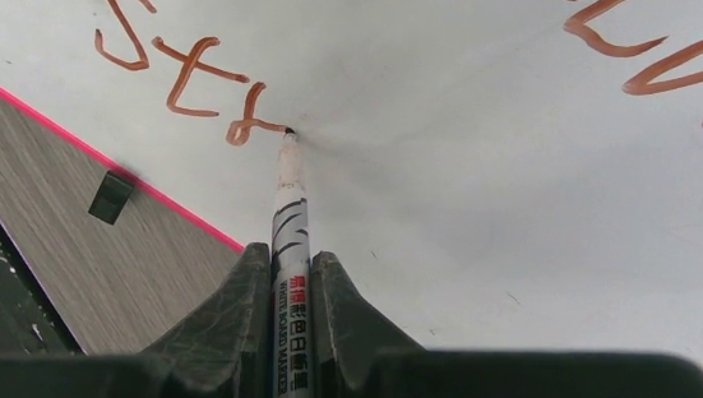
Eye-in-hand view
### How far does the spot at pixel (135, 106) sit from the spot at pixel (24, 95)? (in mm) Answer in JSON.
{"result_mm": 60}

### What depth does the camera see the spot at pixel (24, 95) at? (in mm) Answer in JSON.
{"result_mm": 219}

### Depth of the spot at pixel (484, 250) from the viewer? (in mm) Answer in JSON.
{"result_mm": 196}

